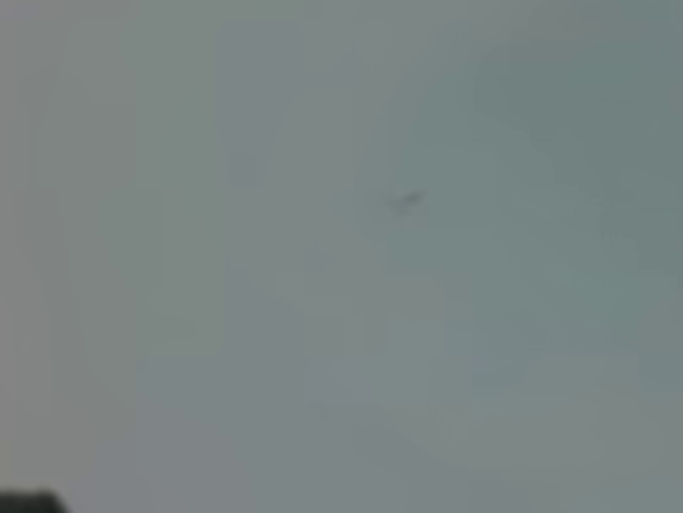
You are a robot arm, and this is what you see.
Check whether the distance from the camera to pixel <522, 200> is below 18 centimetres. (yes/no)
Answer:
no
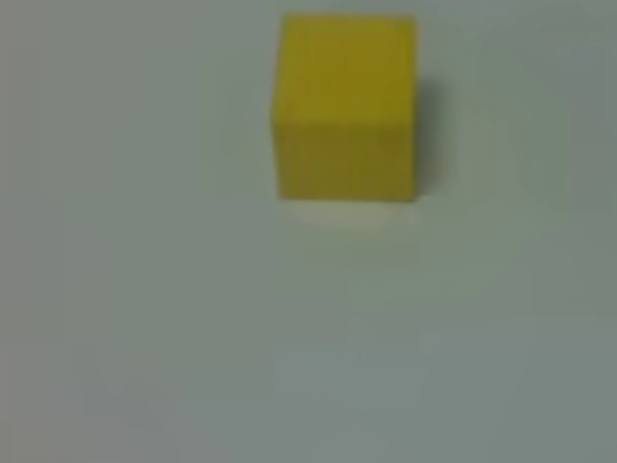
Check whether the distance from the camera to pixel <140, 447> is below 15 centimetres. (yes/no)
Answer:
no
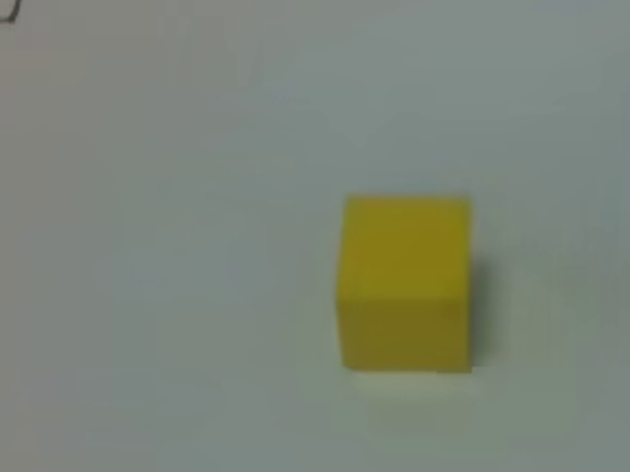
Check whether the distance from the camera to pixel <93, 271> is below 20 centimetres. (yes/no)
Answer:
no
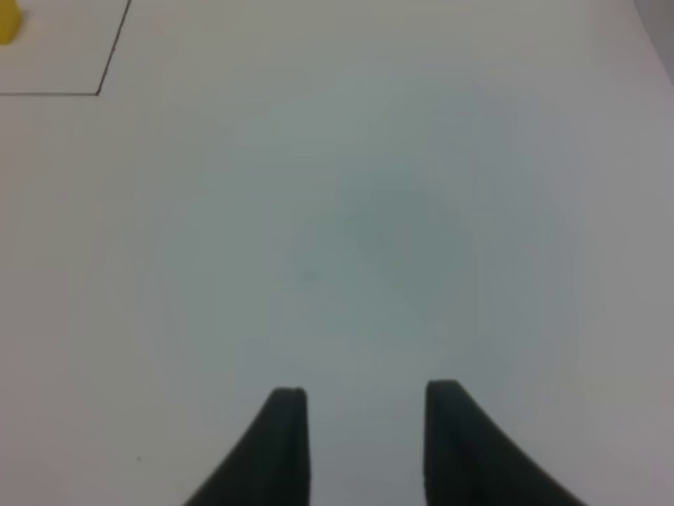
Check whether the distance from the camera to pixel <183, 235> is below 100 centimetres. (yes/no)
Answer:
yes
